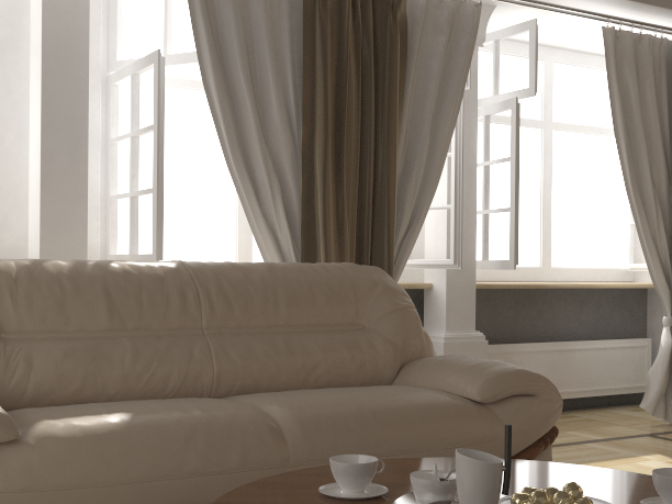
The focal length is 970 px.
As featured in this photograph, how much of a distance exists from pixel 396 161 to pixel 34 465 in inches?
98.2

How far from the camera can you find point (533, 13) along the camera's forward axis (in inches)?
213

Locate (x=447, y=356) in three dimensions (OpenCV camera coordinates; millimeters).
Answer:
(403, 377, 3506)

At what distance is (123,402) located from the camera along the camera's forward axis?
285 centimetres

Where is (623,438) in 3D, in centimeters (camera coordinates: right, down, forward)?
(150, 98, 505)

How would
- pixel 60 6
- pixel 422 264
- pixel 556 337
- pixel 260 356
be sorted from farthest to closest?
pixel 556 337
pixel 422 264
pixel 60 6
pixel 260 356

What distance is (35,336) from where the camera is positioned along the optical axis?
2.96 metres

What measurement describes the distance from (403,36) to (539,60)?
1912 millimetres

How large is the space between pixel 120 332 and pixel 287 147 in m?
1.45

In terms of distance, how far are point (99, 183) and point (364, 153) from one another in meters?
1.25

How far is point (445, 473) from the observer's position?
1895mm

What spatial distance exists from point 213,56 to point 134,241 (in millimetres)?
929

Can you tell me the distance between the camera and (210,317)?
3.26 meters

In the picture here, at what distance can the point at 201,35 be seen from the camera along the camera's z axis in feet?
13.4

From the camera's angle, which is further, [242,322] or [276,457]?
[242,322]

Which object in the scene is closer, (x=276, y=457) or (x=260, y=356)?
(x=276, y=457)

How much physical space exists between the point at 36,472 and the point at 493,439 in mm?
1414

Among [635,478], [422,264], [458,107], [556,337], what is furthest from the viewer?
[556,337]

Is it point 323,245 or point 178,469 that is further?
point 323,245

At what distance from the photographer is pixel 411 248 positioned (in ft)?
15.2

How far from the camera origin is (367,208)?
442 cm

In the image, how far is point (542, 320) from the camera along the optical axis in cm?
599

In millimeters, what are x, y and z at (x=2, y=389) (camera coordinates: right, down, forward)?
(-963, 397, 2826)
